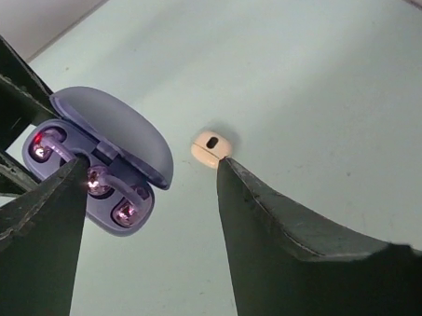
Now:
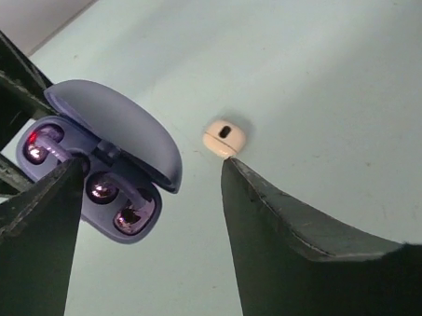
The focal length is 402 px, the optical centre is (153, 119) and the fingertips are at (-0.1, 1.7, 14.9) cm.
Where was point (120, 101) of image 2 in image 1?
[119, 105]
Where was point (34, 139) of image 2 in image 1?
[40, 139]
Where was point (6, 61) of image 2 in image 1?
[13, 69]
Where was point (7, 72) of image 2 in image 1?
[13, 79]
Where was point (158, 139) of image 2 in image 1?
[153, 140]
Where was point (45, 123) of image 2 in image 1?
[49, 125]
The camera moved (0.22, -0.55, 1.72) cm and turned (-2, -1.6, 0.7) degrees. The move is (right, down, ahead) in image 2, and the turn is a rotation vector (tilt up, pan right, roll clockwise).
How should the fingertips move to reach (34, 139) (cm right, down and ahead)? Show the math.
Match in image 1: (40, 139)
Lens distortion: small
With the camera's turn undone = (40, 139) rotated by (2, 1.6, -0.7) degrees = (52, 126)
Parallax in x = 52 - 34 = 18 px
Pixels from centre = 52 - 153 = -101 px
Depth = (focal length * move right - pixels from centre * move ahead) / parallax = (402 * 0.22 - (-101) * 1.72) / 18 = (88.44 - (-173.72)) / 18 = 262.16 / 18 = 14.6 cm
Right of the camera = (x - centre x) * depth / focal length = (34 - 153) * 14.6 / 402 = -4.3 cm
Down from the camera = (y - centre y) * depth / focal length = (139 - 119) * 14.6 / 402 = 0.7 cm
From the fingertips = (right, down, depth) - fingertips = (-4.3, 0.7, 14.6) - (-0.1, 1.7, 14.9) = (-4.2, -1.0, -0.3) cm
Between the fingers? maybe
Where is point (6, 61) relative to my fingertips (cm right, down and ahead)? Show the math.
Match in image 1: (13, 69)
Lens distortion: small
With the camera's turn undone = (13, 69) rotated by (2, 1.6, -0.7) degrees = (24, 57)
Parallax in x = 24 - 6 = 18 px
Pixels from centre = 24 - 153 = -129 px
Depth = (focal length * move right - pixels from centre * move ahead) / parallax = (402 * 0.22 - (-129) * 1.72) / 18 = (88.44 - (-221.88)) / 18 = 310.32 / 18 = 17.2 cm
Right of the camera = (x - centre x) * depth / focal length = (6 - 153) * 17.2 / 402 = -6.3 cm
Down from the camera = (y - centre y) * depth / focal length = (61 - 119) * 17.2 / 402 = -2.5 cm
From the fingertips = (right, down, depth) - fingertips = (-6.3, -2.5, 17.2) - (-0.1, 1.7, 14.9) = (-6.2, -4.2, 2.3) cm
Between the fingers? no
